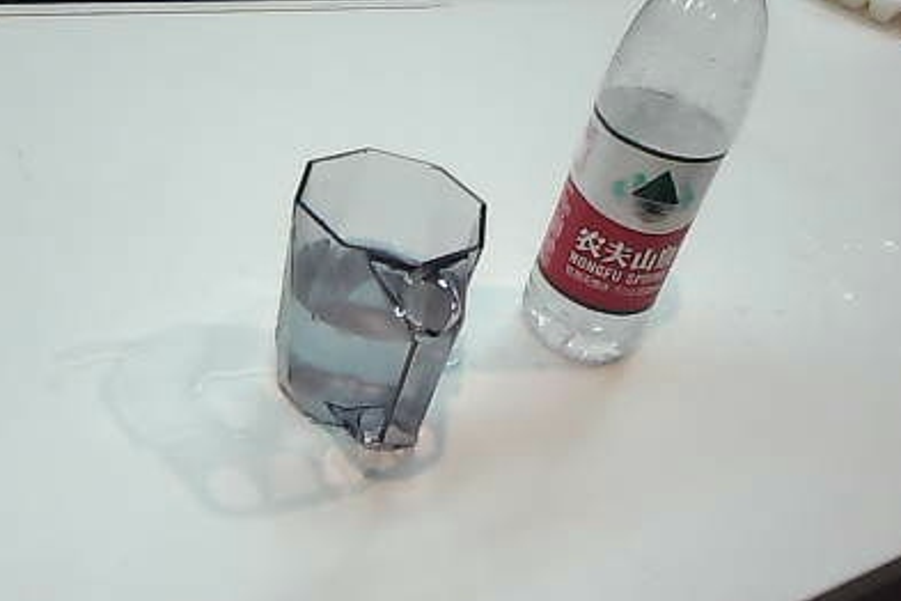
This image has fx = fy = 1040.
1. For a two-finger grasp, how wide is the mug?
7.7 cm
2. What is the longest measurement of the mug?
12.3 cm
